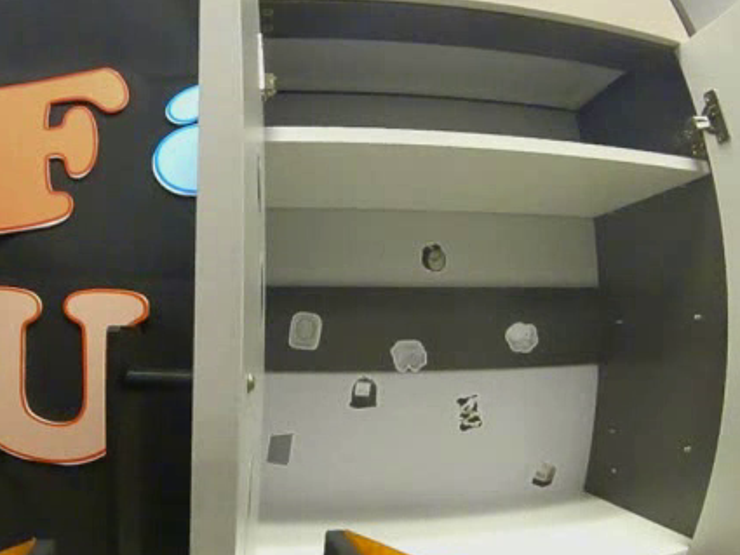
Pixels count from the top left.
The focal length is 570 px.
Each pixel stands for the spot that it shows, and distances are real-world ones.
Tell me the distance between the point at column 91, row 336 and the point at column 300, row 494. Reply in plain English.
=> My estimate is 403 mm.
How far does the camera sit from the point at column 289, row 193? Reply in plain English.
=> Somewhere near 593 mm.
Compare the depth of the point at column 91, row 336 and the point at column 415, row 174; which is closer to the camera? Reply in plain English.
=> The point at column 415, row 174.
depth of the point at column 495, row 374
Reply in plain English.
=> It's roughly 711 mm from the lens.
